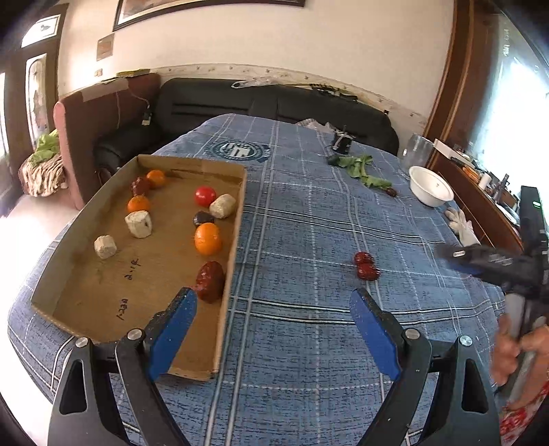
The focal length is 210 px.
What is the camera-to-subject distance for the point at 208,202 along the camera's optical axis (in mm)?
280

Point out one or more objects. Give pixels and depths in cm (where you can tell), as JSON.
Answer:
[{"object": "pale chunk", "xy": [223, 206], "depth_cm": 26.9}, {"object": "table", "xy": [309, 343], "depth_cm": 18.0}, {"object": "glove", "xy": [462, 225]}, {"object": "dark red date", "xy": [210, 281], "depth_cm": 18.4}, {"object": "red tomato", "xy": [205, 196], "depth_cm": 27.8}, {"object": "tray", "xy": [86, 220]}]

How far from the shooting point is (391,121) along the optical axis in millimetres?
1315

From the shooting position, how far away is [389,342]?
0.208ft

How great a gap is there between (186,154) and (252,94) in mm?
1098

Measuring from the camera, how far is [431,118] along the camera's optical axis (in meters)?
1.026

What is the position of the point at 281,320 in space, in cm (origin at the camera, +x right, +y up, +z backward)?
(0.7, -8.8, -19.4)

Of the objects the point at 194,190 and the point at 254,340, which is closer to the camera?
the point at 254,340

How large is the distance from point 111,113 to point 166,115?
44.9 cm

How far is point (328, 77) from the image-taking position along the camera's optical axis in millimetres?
1230

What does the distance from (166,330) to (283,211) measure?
266mm

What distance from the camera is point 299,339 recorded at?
182 mm

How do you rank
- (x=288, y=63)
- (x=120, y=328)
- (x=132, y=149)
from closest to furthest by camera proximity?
(x=120, y=328), (x=132, y=149), (x=288, y=63)

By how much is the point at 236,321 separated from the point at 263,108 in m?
1.383

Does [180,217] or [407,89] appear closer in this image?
[180,217]

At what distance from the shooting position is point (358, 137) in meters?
1.268

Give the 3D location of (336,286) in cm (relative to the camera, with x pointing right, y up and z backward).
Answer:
(7.4, -6.5, -23.7)

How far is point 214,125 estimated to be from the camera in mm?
573
